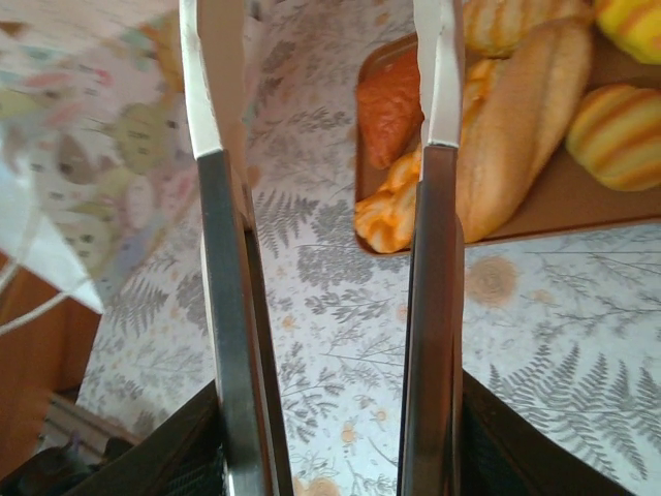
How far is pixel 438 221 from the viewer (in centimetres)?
7.8

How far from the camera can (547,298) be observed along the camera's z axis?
331mm

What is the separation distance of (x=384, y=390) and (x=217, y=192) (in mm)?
345

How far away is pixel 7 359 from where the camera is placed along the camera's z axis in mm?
650

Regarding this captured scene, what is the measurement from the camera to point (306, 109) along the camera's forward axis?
1.816 ft

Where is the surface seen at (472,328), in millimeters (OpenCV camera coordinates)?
(125, 68, 357)

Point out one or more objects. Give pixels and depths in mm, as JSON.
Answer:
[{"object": "brown board", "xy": [578, 212], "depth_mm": 332}]

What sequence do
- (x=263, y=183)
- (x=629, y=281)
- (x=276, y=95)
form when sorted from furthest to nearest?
(x=276, y=95)
(x=263, y=183)
(x=629, y=281)

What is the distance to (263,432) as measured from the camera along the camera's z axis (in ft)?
0.232

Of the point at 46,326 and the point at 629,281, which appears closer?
the point at 629,281

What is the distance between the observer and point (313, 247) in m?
0.481

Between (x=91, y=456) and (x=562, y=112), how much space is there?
747mm

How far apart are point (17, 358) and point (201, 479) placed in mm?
790

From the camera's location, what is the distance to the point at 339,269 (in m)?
0.453

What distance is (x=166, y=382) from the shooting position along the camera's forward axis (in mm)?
559

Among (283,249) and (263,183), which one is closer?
(283,249)

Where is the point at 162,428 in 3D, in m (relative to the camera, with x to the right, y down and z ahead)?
(-0.027, 0.028, 0.064)

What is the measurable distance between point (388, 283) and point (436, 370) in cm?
34.4
